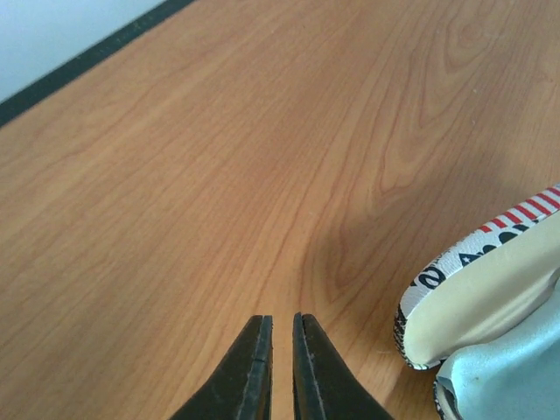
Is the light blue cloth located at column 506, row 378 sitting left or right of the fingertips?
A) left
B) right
B

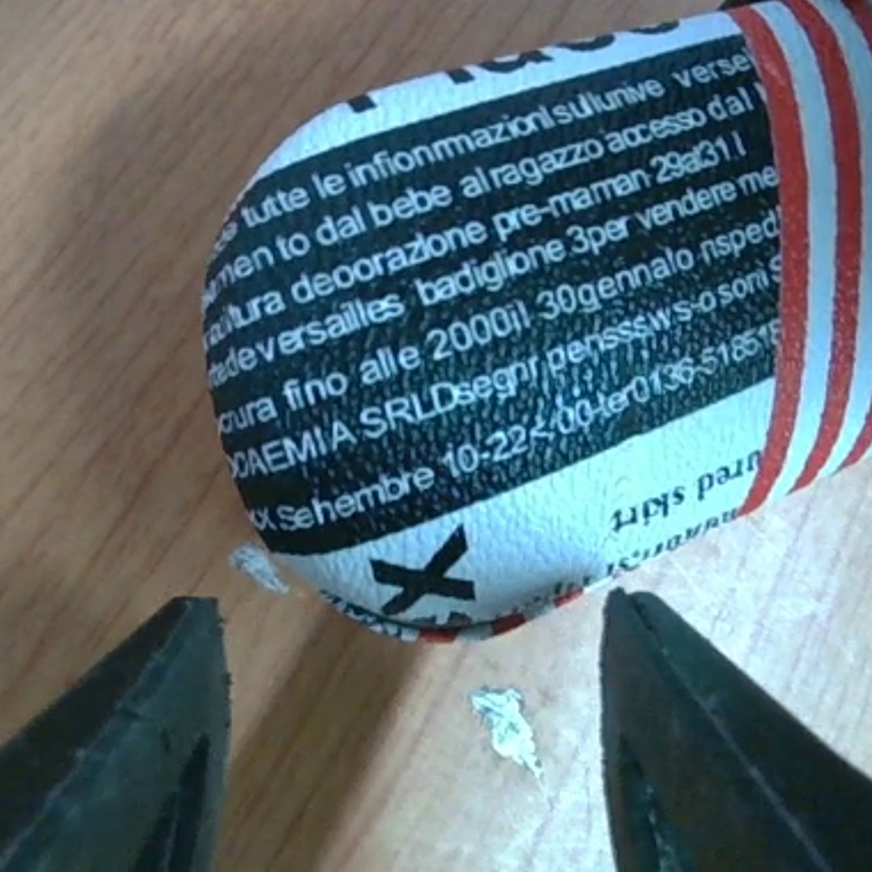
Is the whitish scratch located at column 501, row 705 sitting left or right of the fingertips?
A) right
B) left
A

